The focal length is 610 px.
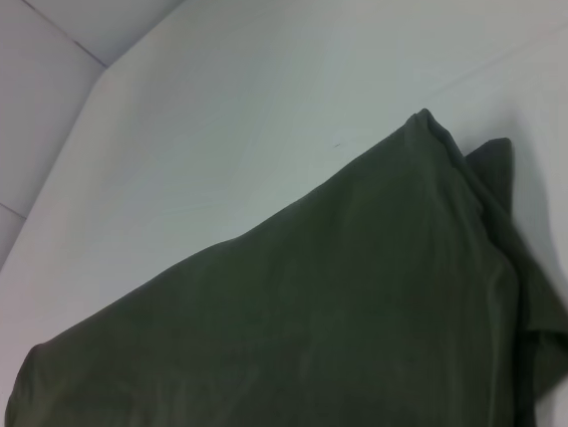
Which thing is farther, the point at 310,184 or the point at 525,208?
the point at 310,184

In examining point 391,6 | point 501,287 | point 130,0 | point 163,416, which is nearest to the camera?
point 501,287

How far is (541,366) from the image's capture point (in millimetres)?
254

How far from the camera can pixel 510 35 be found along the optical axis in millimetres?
390

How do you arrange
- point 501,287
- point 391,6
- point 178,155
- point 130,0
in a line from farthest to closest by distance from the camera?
point 130,0
point 178,155
point 391,6
point 501,287

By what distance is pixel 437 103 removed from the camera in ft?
1.33

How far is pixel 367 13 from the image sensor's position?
1.805 ft

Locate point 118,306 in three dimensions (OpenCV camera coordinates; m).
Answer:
(-0.157, 0.089, 0.583)

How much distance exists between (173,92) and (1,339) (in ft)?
1.29

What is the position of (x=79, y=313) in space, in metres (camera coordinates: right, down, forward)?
(-0.215, 0.106, 0.650)

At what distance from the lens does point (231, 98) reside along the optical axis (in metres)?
0.68

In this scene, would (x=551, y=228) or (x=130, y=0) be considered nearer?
(x=551, y=228)

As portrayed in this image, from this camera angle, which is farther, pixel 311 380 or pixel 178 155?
pixel 178 155

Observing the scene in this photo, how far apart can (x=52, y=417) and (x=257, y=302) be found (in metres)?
0.24

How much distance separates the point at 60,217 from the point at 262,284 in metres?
0.57

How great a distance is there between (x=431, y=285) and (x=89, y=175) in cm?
70.8

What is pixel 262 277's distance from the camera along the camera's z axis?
1.429 feet

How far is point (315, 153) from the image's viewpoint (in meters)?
0.48

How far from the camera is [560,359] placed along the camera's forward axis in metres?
0.25

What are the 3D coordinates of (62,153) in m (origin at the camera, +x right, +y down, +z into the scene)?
(-0.399, -0.109, 1.114)

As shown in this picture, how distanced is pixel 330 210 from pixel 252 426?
0.493 feet

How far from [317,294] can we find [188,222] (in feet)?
0.77

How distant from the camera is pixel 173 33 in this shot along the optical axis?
1008mm
